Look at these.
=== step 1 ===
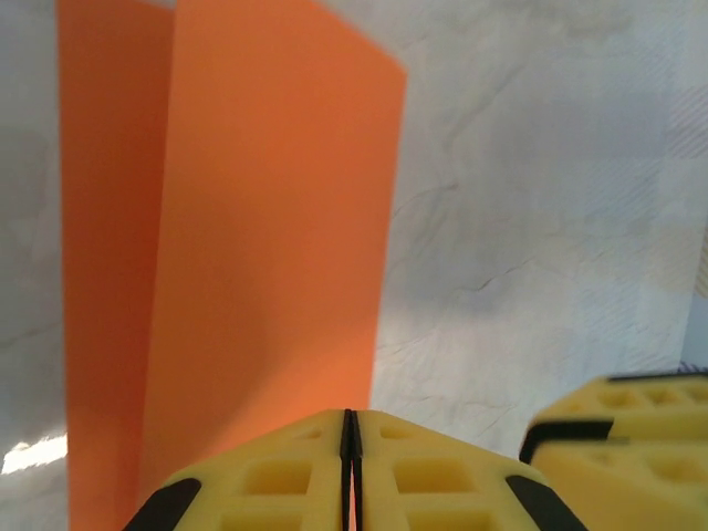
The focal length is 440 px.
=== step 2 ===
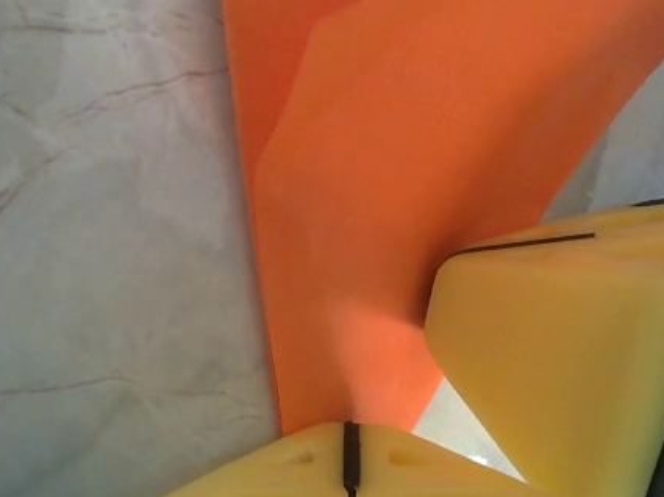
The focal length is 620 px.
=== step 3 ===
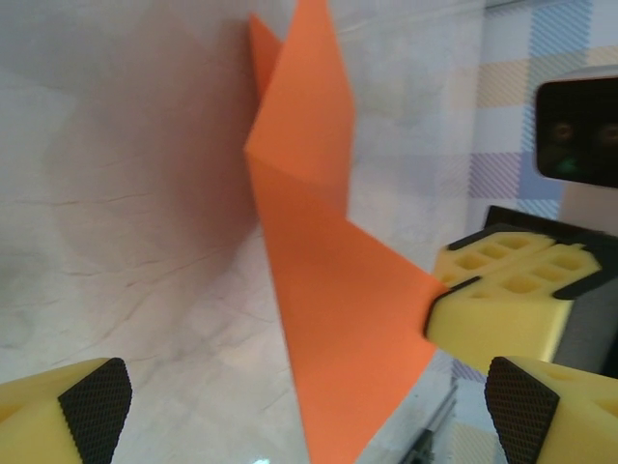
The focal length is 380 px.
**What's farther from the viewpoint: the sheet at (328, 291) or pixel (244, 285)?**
pixel (244, 285)

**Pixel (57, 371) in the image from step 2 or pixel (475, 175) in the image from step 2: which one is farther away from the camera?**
pixel (475, 175) in the image from step 2

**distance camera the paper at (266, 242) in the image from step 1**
12.6 centimetres

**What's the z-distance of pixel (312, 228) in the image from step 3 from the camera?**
10.6 centimetres

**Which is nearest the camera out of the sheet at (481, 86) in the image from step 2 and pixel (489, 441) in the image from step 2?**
the sheet at (481, 86) in the image from step 2

